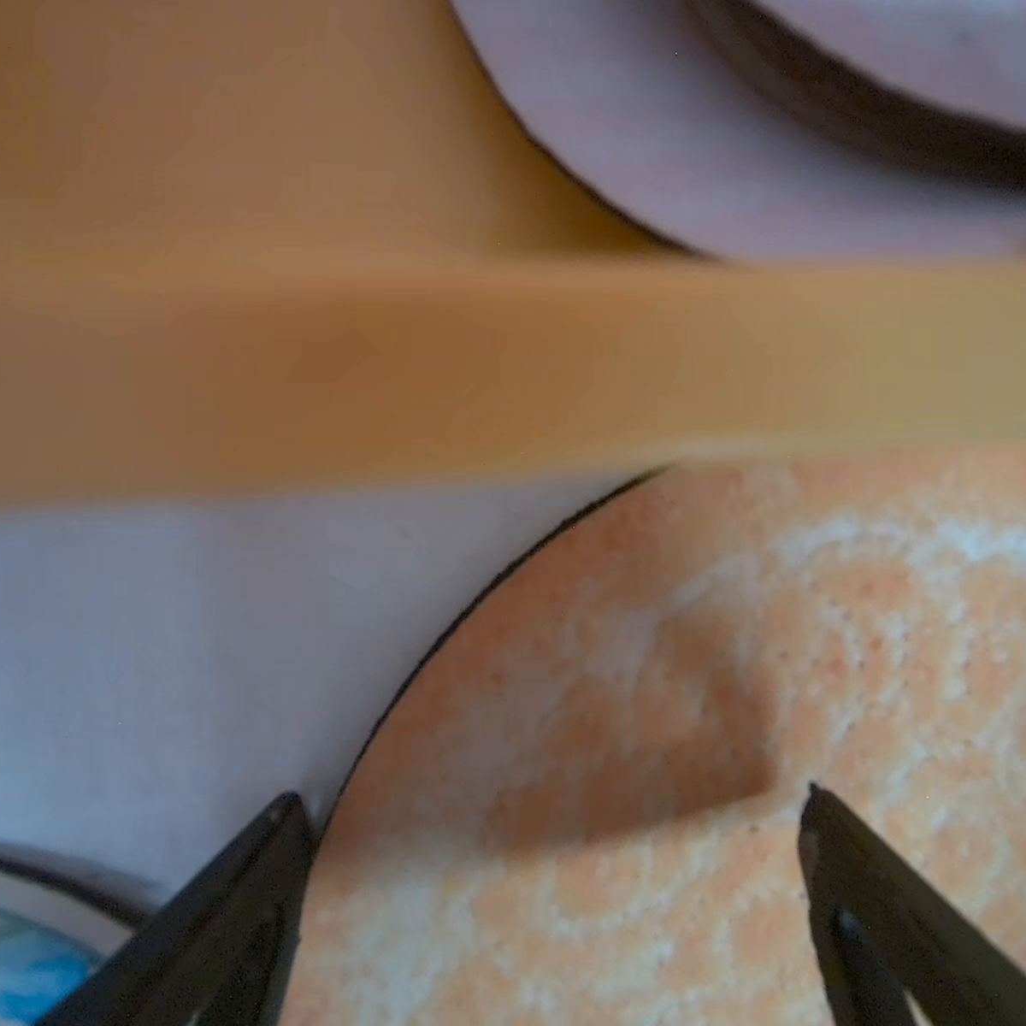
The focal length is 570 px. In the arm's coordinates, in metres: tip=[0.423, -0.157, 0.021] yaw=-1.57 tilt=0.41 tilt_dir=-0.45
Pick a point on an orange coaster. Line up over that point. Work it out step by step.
Orange coaster: pixel (955, 635)
Going straight down, the gripper lands at: (542, 811)
Offset right in the image ≈ 0.080 m
Offset up in the image ≈ 0.025 m
Image right, in the arm's axes = (cos(yaw), sin(yaw)) = (cos(-1.57), sin(-1.57)) = (0.001, -1.000)
Image up, in the arm's axes = (-sin(yaw), cos(yaw)) = (1.000, 0.001)
Move = offset right × image right + offset up × image up = 0.080 × (0.001, -1.000) + 0.025 × (1.000, 0.001) = (0.025, -0.080) m
New position = tip + move = (0.423, -0.157) + (0.025, -0.080) = (0.448, -0.237) m
Distance to move = √(0.025² + (-0.080)²) = 0.084 m
Lined up before moving (within 0.02 m)? 0.084 ≥ 0.02, so no
